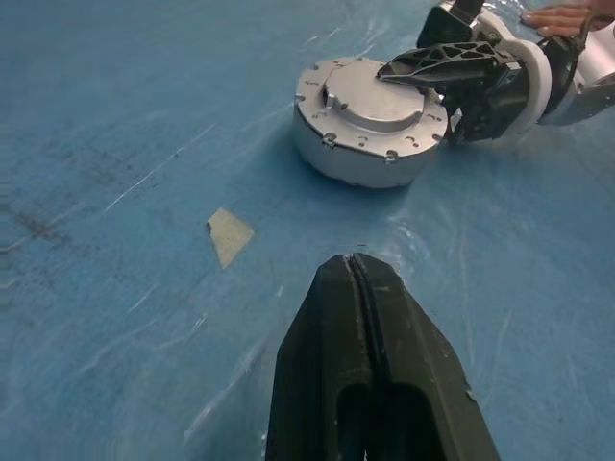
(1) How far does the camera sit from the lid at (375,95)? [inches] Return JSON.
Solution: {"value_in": 8.3}
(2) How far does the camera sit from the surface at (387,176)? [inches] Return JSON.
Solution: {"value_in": 8.2}
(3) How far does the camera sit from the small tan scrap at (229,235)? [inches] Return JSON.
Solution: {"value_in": 7.6}
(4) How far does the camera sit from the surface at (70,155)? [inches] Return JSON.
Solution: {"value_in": 8.0}
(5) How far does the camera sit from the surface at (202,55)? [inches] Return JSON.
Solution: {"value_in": 11.4}
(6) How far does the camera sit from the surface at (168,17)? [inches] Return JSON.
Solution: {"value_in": 12.4}
